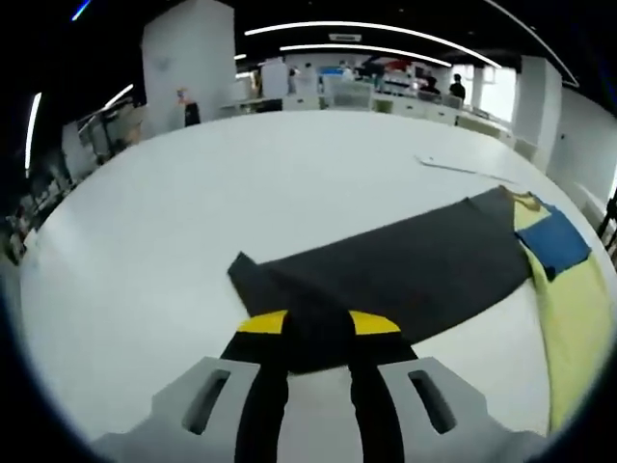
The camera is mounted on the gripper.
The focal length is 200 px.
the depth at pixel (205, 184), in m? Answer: About 0.287m from the camera.
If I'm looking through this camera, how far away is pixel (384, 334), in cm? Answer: Looks like 7.9cm.
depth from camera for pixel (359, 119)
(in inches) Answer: Depth: 26.1in.
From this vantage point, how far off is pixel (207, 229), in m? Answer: I'd say 0.200m.
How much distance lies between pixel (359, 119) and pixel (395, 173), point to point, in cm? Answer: Somewhere around 48.1cm.
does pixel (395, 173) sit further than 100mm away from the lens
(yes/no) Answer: Yes
